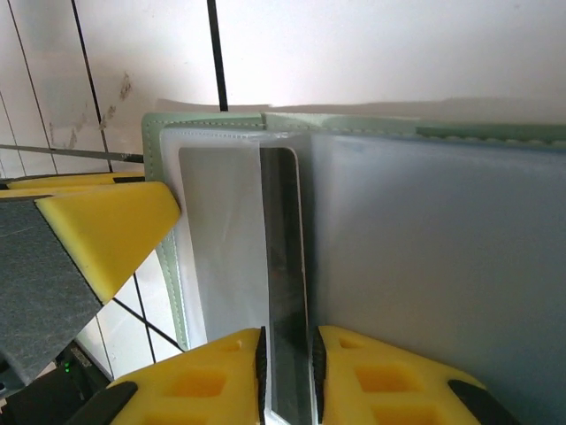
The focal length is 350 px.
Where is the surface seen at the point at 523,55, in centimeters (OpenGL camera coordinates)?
(3.9, 2.6, -5.6)

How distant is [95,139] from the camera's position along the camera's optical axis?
18.5 cm

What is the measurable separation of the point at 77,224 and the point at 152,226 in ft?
0.080

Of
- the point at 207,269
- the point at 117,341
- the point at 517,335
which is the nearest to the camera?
the point at 517,335

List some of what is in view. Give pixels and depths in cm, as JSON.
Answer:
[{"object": "dark card", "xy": [283, 266], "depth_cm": 9.6}]

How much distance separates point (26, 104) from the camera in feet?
0.833

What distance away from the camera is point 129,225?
0.362 ft

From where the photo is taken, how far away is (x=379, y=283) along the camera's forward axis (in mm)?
79

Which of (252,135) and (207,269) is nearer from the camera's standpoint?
(252,135)

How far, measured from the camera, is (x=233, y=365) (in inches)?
2.72

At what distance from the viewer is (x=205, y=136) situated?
0.352 ft

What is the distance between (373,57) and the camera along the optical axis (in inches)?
2.85

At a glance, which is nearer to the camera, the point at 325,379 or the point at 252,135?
the point at 325,379

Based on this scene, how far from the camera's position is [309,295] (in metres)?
0.095

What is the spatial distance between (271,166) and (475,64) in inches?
1.90

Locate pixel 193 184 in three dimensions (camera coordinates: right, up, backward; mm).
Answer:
(-30, 11, -119)

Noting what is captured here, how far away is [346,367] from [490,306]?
29 millimetres
